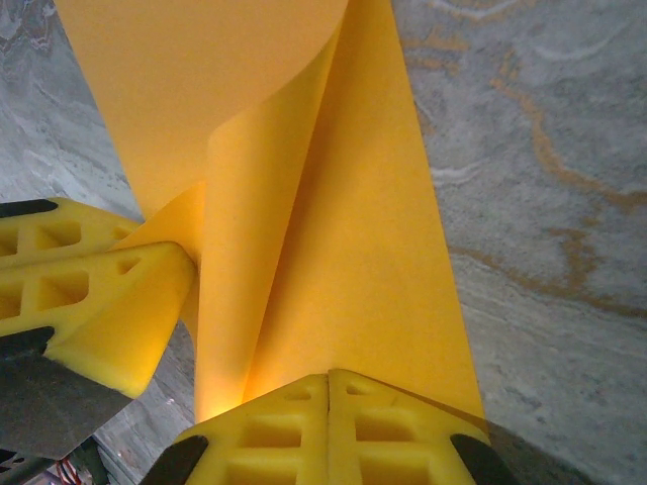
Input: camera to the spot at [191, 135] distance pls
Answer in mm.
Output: Around 99 millimeters.
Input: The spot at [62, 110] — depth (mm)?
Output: Around 145 millimeters.
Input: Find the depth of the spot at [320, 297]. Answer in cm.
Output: Around 8.5 centimeters.
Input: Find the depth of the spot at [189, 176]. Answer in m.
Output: Around 0.105 meters.
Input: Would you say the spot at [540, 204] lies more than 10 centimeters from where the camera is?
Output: No.
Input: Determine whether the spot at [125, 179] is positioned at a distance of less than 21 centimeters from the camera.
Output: Yes.
